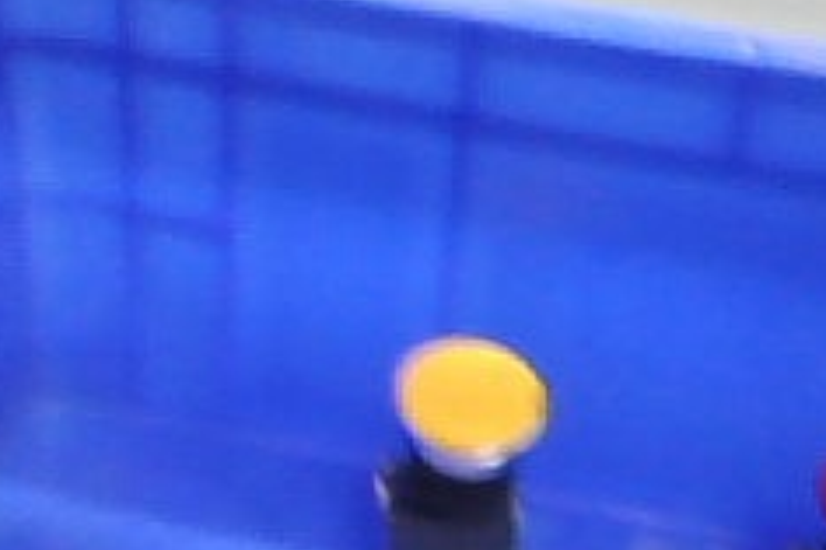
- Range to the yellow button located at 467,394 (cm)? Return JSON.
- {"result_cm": 41.7}
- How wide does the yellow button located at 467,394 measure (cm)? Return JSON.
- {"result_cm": 3.7}
